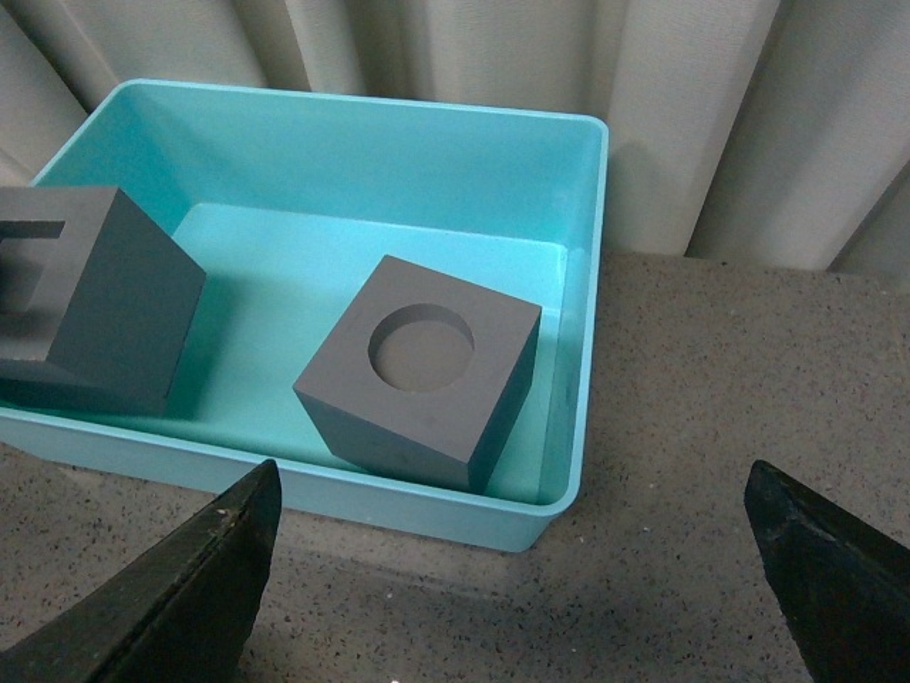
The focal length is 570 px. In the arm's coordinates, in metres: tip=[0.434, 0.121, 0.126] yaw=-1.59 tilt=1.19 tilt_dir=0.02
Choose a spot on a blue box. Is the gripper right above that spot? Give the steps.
Blue box: pixel (286, 191)
Spot straight below the gripper: (502, 669)
Gap right in the picture ≈ -0.148 m
Gap up in the picture ≈ 0.302 m
Picture right, in the arm's axes = (cos(yaw), sin(yaw)) = (cos(-1.59), sin(-1.59)) = (-0.019, -1.000)
Picture up, in the arm's axes = (-sin(yaw), cos(yaw)) = (1.000, -0.019)
Move = gap right × picture right + gap up × picture up = -0.148 × (-0.019, -1.000) + 0.302 × (1.000, -0.019) = (0.305, 0.142) m
New position = tip + move = (0.434, 0.121) + (0.305, 0.142) = (0.739, 0.263) m
Length of the move = √(0.305² + 0.142²) = 0.336 m
Lined up (within 0.02 m)? 0.336 ≥ 0.02, so no
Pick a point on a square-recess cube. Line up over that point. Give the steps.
Square-recess cube: pixel (100, 290)
Spot straight below the gripper: (502, 669)
Gap right in the picture ≈ -0.188 m
Gap up in the picture ≈ 0.142 m
Picture right, in the arm's axes = (cos(yaw), sin(yaw)) = (cos(-1.59), sin(-1.59)) = (-0.019, -1.000)
Picture up, in the arm's axes = (-sin(yaw), cos(yaw)) = (1.000, -0.019)
Move = gap right × picture right + gap up × picture up = -0.188 × (-0.019, -1.000) + 0.142 × (1.000, -0.019) = (0.146, 0.185) m
New position = tip + move = (0.434, 0.121) + (0.146, 0.185) = (0.580, 0.306) m
Length of the move = √(0.146² + 0.185²) = 0.236 m
Lined up before the move (within 0.02 m)? 0.236 ≥ 0.02, so no
